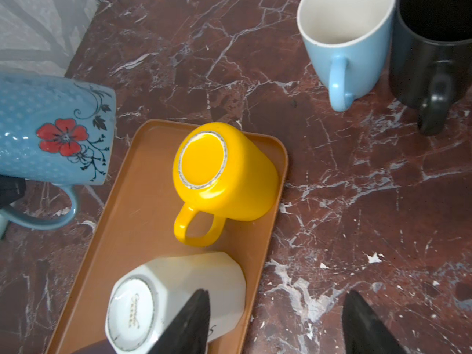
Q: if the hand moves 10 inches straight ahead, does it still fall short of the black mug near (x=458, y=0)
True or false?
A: False
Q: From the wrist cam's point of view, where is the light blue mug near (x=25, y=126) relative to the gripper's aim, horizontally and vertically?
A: 6.5 inches left and 1.2 inches up in the gripper's frame.
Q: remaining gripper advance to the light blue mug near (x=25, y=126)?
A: About 3.9 inches.
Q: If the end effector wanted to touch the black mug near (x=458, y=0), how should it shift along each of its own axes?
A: The hand-frame displacement from the fingertips to the black mug near (x=458, y=0) is 6.7 inches right, 4.2 inches up and 7.6 inches forward.
